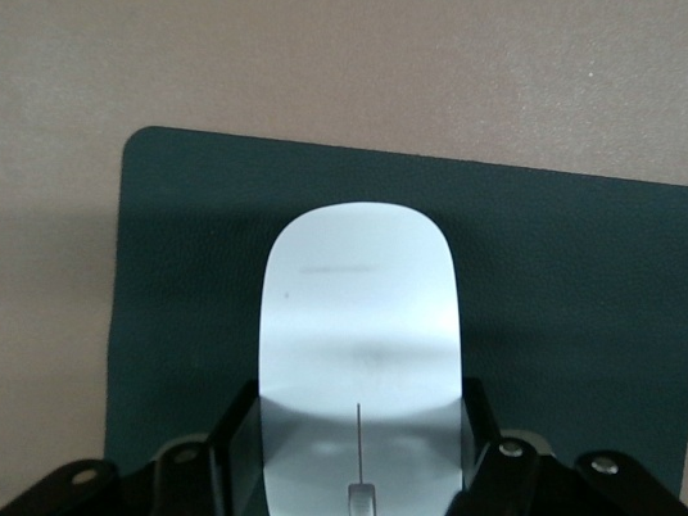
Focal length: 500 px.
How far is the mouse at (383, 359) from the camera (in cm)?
14.1
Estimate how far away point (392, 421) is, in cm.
13.9
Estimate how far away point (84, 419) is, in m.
0.18
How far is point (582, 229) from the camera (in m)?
0.17
